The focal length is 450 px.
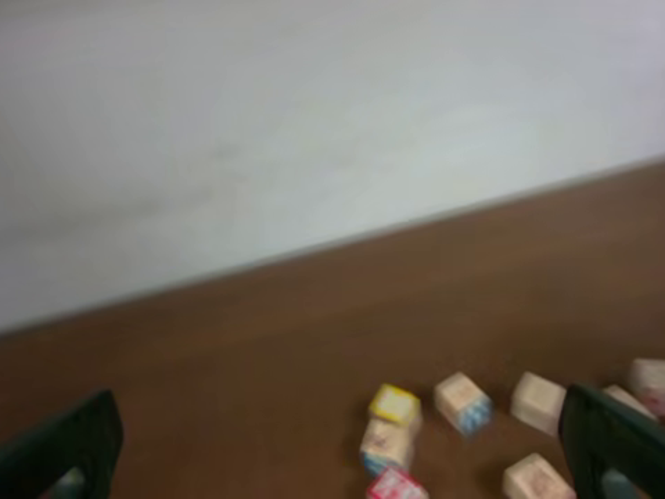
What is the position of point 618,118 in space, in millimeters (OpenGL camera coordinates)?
(422, 193, -647)

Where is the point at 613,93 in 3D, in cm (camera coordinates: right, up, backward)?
(39.9, 22.2, -62.4)

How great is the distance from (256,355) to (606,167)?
0.600 m

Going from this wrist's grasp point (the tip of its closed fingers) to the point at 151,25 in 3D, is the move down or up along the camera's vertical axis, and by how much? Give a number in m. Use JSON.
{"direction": "up", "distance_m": 0.274}

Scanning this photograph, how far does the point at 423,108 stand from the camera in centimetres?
58.6

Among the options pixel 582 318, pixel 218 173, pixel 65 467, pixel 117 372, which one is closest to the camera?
pixel 65 467

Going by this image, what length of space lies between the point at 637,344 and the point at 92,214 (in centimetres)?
64.1

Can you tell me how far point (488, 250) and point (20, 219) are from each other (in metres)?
0.599

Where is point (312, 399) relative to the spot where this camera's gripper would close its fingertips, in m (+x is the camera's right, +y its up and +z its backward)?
(-0.021, -0.115, -0.352)

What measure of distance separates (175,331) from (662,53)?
75.5 centimetres

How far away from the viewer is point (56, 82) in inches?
19.56

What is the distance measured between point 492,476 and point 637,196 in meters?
0.486

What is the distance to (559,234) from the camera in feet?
1.921

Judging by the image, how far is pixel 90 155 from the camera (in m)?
0.543

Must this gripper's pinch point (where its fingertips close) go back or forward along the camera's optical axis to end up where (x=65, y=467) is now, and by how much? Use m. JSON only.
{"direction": "back", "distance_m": 0.018}

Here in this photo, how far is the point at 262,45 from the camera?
0.512m

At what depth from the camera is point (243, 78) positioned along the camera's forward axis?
528mm

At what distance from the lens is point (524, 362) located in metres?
0.435

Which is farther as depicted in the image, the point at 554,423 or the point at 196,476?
the point at 196,476

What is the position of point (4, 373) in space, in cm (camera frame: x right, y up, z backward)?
(-40.8, -15.5, -56.5)

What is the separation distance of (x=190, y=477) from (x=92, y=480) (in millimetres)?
364

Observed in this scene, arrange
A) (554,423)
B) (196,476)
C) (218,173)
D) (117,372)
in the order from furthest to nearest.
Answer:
(218,173), (117,372), (196,476), (554,423)

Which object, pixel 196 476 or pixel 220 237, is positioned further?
pixel 220 237

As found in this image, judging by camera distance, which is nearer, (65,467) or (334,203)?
(65,467)

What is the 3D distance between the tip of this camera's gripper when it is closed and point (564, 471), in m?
0.338

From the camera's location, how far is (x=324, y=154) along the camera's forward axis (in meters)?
0.596

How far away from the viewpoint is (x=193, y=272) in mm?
656
